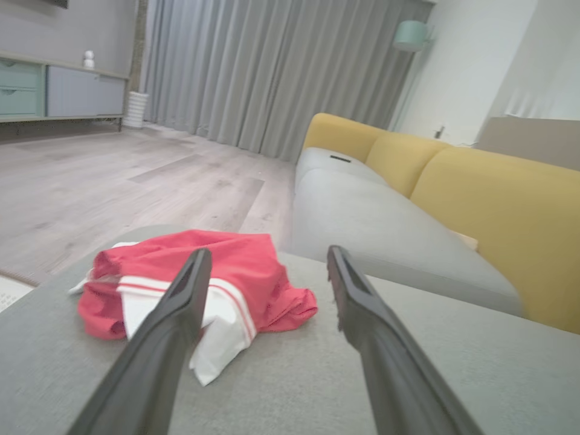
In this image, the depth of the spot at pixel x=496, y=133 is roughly 171.7cm.
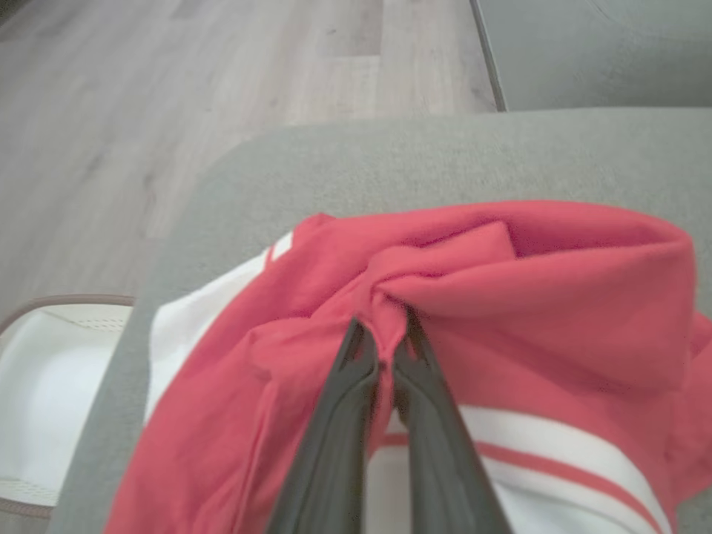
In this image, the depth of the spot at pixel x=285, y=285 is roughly 13.5cm.
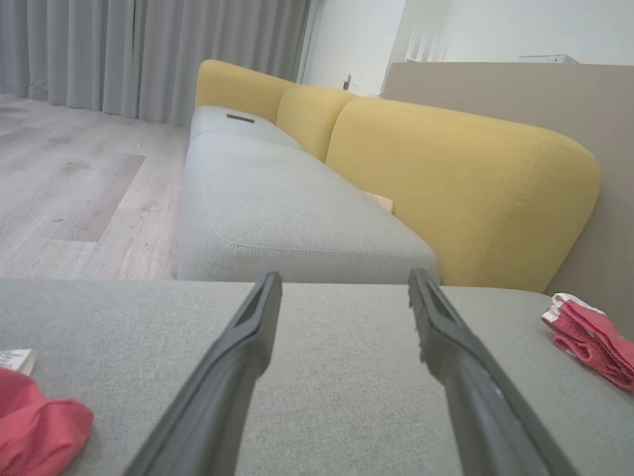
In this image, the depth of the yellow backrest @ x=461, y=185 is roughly 79.8cm.
